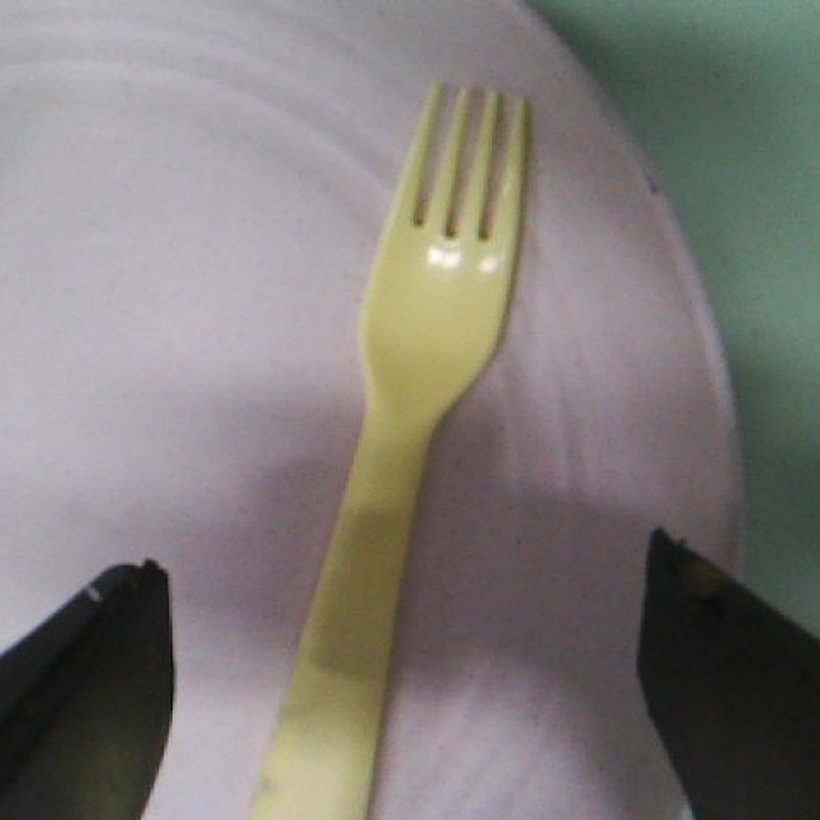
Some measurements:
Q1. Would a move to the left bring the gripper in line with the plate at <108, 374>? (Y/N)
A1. Y.

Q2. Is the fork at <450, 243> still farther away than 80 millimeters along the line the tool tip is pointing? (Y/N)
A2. N.

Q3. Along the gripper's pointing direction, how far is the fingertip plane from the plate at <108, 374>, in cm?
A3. 5 centimeters.

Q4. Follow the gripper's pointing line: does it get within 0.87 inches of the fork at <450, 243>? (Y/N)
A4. N.

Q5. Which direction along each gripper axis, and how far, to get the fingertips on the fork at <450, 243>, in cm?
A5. Right: 1 centimeter / up: 4 centimeters / forward: 5 centimeters.

